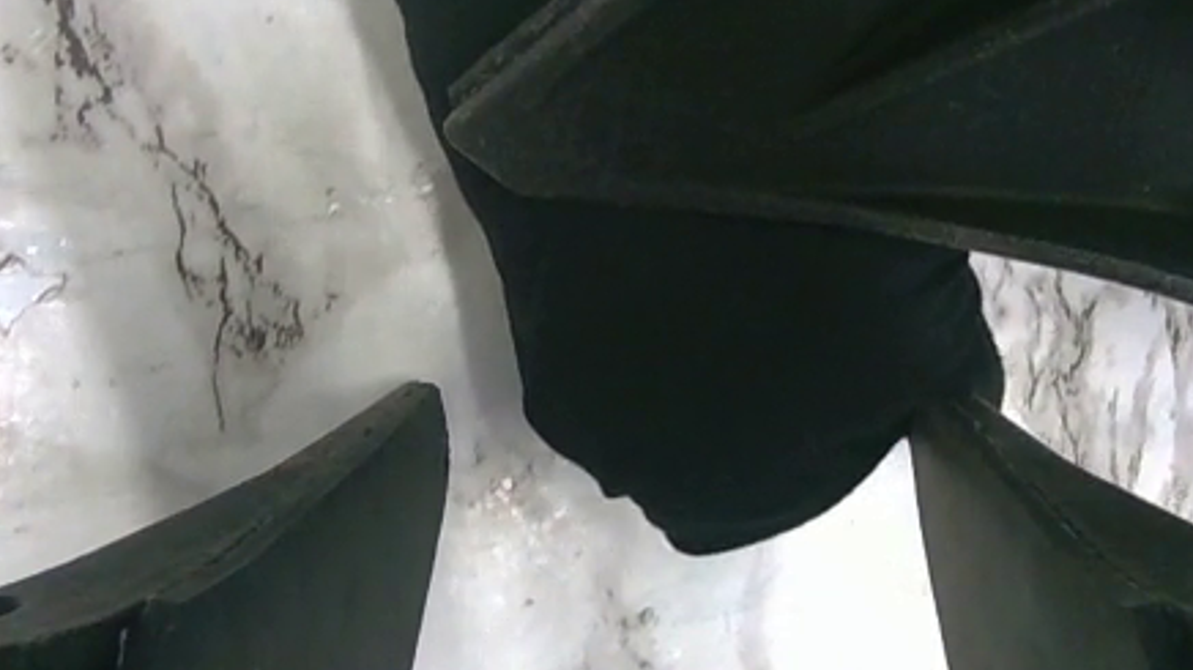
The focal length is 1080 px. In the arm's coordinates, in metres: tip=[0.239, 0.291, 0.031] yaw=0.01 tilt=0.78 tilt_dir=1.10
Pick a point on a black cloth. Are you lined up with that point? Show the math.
Black cloth: pixel (720, 365)
Spot straight below the gripper: (675, 404)
Offset right in the image ≈ -0.002 m
Offset up in the image ≈ 0.011 m
Image right, in the arm's axes = (cos(yaw), sin(yaw)) = (cos(0.01), sin(0.01)) = (1.000, 0.010)
Image up, in the arm's axes = (-sin(yaw), cos(yaw)) = (-0.010, 1.000)
Move = offset right · image right + offset up · image up = -0.002 · (1.000, 0.010) + 0.011 · (-0.010, 1.000) = (-0.002, 0.011) m
New position = tip + move = (0.239, 0.291) + (-0.002, 0.011) = (0.237, 0.302) m
Distance to move = √((-0.002)² + 0.011²) = 0.011 m
Lined up (within 0.02 m)? 0.011 < 0.02, so yes
